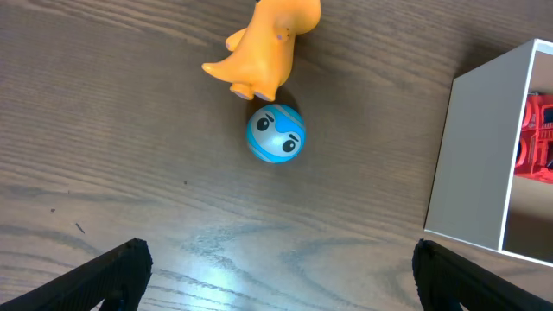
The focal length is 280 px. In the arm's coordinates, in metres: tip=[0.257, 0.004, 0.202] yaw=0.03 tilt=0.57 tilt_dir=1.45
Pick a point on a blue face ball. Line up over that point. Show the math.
Blue face ball: at (275, 132)
Spot straight below the gripper: (258, 208)
Gap right in the image ≈ 0.013 m
Gap up in the image ≈ 0.072 m
Image right, in the arm's axes = (cos(yaw), sin(yaw)) = (cos(0.03), sin(0.03)) = (1.000, 0.030)
Image up, in the arm's axes = (-sin(yaw), cos(yaw)) = (-0.030, 1.000)
Move = gap right × image right + gap up × image up = 0.013 × (1.000, 0.030) + 0.072 × (-0.030, 1.000) = (0.011, 0.072) m
New position = tip + move = (0.257, 0.004) + (0.011, 0.072) = (0.268, 0.076) m
Distance to move = √(0.011² + 0.072²) = 0.073 m
Lined up to begin with (within 0.02 m)? 0.073 ≥ 0.02, so no
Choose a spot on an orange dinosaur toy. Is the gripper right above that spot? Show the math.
Orange dinosaur toy: at (256, 68)
Spot straight below the gripper: (258, 208)
Gap right in the image ≈ -0.005 m
Gap up in the image ≈ 0.132 m
Image right, in the arm's axes = (cos(yaw), sin(yaw)) = (cos(0.03), sin(0.03)) = (1.000, 0.030)
Image up, in the arm's axes = (-sin(yaw), cos(yaw)) = (-0.030, 1.000)
Move = gap right × image right + gap up × image up = -0.005 × (1.000, 0.030) + 0.132 × (-0.030, 1.000) = (-0.009, 0.132) m
New position = tip + move = (0.257, 0.004) + (-0.009, 0.132) = (0.248, 0.136) m
Distance to move = √((-0.009)² + 0.132²) = 0.132 m
Lined up (within 0.02 m)? 0.132 ≥ 0.02, so no
